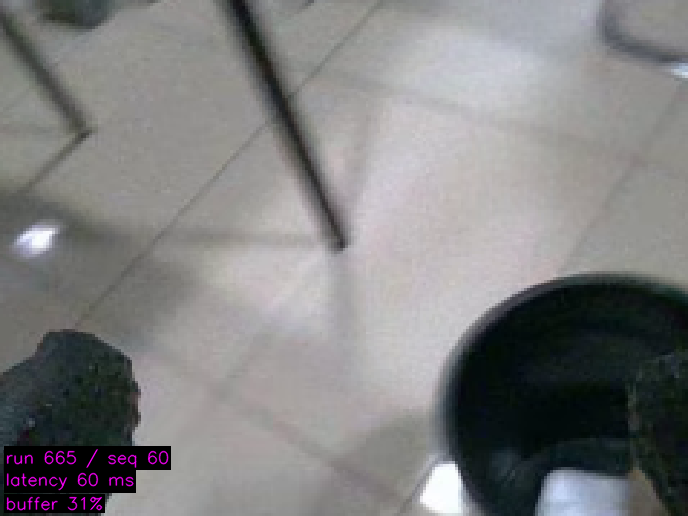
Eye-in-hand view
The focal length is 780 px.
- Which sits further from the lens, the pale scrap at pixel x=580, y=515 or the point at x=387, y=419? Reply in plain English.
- The point at x=387, y=419, by depth.
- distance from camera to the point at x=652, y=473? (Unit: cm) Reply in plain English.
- I'd say 9.9 centimeters.
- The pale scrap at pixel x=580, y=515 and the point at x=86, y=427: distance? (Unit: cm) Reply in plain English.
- ~73.8 centimeters
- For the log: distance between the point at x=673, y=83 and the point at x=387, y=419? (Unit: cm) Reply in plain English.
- approx 59.8 centimeters
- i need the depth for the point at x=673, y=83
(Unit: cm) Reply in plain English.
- Maybe 104.8 centimeters.
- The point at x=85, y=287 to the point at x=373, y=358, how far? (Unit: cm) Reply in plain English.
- ~46.4 centimeters
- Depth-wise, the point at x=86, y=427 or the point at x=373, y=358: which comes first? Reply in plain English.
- Pretty sure it's the point at x=86, y=427.
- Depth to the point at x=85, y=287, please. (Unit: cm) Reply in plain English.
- The camera is 111.9 centimeters from the point at x=85, y=287.
